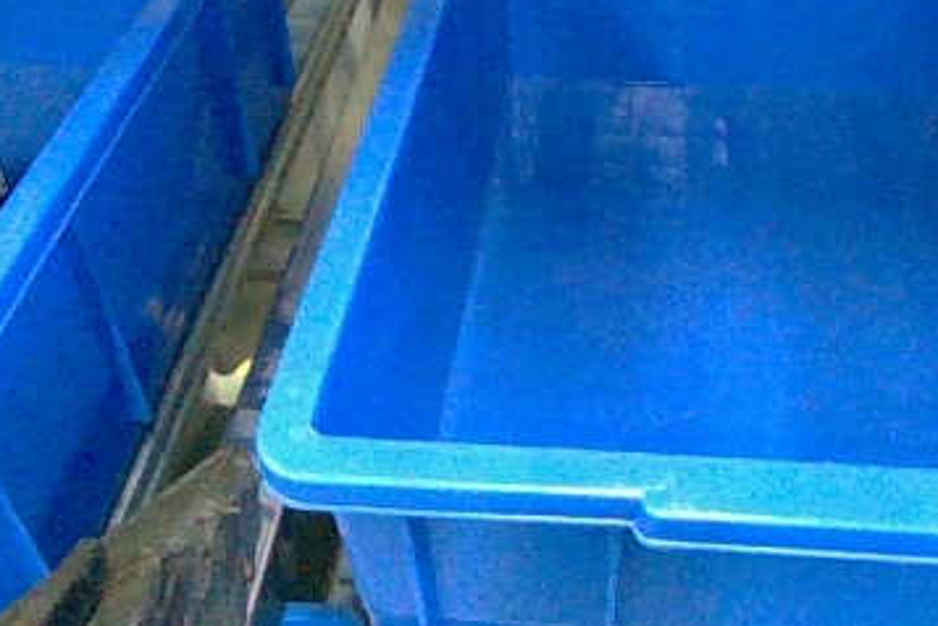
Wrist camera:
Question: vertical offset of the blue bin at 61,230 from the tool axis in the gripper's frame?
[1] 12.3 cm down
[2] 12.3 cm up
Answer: 1

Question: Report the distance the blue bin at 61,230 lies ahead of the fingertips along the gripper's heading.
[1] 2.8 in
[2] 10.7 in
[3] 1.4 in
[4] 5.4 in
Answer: 2

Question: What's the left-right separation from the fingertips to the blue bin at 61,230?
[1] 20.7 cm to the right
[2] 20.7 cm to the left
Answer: 2

